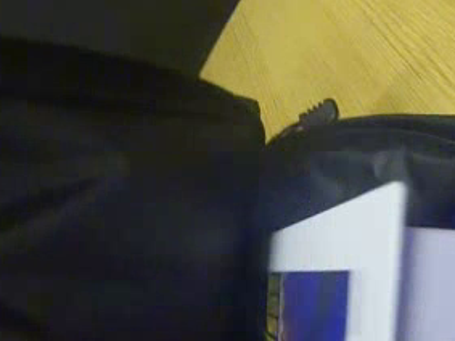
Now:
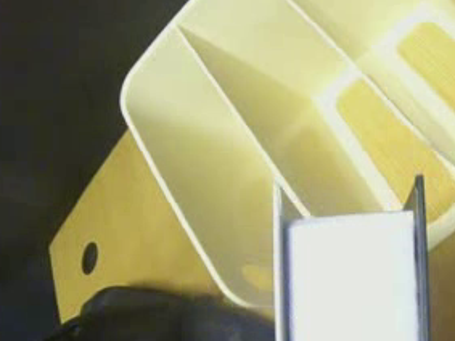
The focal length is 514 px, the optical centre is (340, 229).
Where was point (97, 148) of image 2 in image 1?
[214, 18]
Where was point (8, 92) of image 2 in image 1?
out of view
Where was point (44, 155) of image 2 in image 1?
[140, 29]
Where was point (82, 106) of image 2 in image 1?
out of view
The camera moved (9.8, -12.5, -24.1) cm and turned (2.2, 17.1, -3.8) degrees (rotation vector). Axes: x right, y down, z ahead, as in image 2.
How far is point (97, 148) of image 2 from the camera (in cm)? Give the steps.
Same point in image 1: (214, 18)
Lens distortion: too large to triangulate
Depth by eye ~ 71.2 cm
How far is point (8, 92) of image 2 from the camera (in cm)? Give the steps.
Same point in image 1: out of view, so can't triangulate
Depth by eye ~ 53.4 cm
